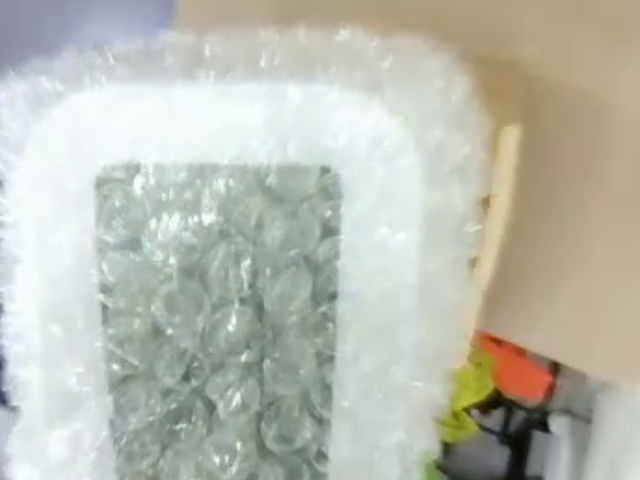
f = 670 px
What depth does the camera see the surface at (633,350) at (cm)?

69.3 cm

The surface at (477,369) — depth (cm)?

183.0 cm

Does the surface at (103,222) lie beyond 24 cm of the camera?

nope

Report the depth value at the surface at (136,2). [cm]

169.6 cm

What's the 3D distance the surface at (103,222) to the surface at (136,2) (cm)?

177.8 cm

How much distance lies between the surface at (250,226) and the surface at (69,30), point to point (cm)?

197.9 cm

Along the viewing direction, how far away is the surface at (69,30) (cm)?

183.7 cm

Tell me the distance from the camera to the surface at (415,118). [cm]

9.8 cm

